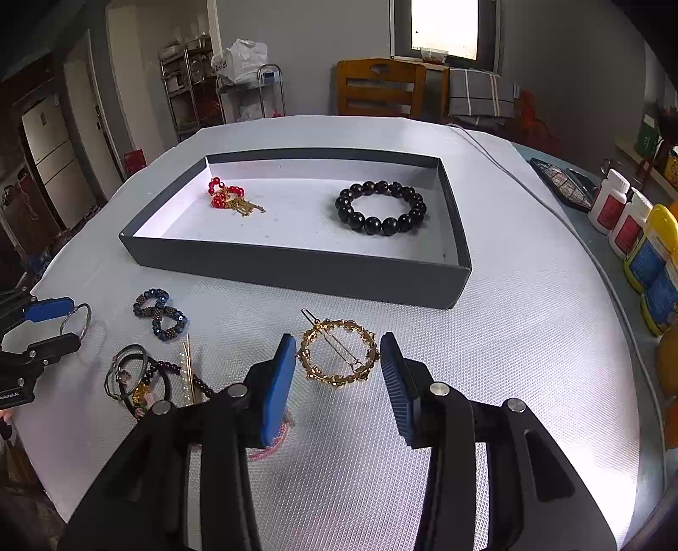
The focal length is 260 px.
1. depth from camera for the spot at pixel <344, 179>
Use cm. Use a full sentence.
The picture puts the spot at pixel <344, 179> at a depth of 28.3 cm.
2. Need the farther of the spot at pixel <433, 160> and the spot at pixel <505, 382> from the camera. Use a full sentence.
Between the spot at pixel <505, 382> and the spot at pixel <433, 160>, the one that lies farther from the camera is the spot at pixel <433, 160>.
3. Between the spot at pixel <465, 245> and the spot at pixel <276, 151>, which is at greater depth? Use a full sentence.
Of the spot at pixel <465, 245> and the spot at pixel <276, 151>, the camera is farther from the spot at pixel <276, 151>.
